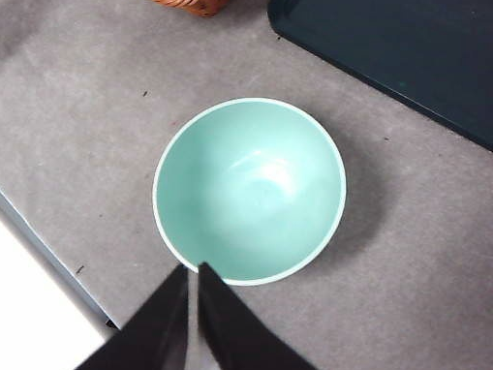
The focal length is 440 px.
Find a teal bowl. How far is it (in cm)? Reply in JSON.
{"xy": [250, 190], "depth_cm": 32.4}
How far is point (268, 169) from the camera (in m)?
0.324
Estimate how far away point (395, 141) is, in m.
0.301
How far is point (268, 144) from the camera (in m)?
0.319
